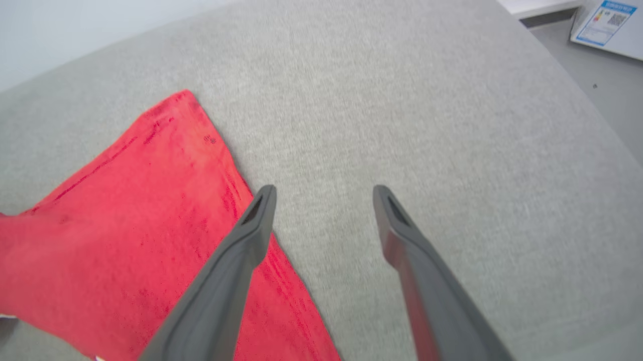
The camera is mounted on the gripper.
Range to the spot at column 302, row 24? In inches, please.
11.3

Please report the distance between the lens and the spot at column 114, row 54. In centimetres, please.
34.8

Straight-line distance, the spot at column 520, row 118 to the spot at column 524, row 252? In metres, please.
0.109

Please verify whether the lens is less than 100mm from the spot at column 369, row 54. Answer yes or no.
No.

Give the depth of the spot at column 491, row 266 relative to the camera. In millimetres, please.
162

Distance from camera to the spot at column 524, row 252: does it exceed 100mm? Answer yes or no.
Yes.

